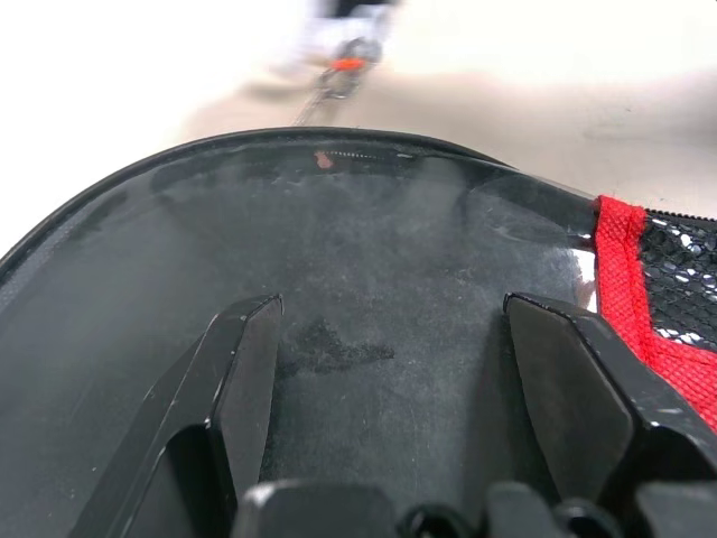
**What's the camera's distance to point (188, 386)? Answer in centimetres. A rough figure will do.**
Point (188, 386) sits about 6 centimeters away.

**Now find how far point (477, 332) is from point (463, 120). Answer in centimetres. A rough figure will do.**
They're about 10 centimeters apart.

**How much larger is the depth of point (388, 156) than that of point (456, 341)? Answer in centimetres. A rough figure will do.**
About 4 centimeters.

**Camera distance of point (463, 120)? Answer in centimetres. A rough figure will do.**
The camera is 17 centimeters from point (463, 120).

**I want to know how far point (486, 389) is from the camera. Answer in centimetres. A rough figure will do.**
Roughly 10 centimeters.

**what depth is point (249, 101) at
Answer in centimetres. A rough figure will do.**
About 19 centimeters.

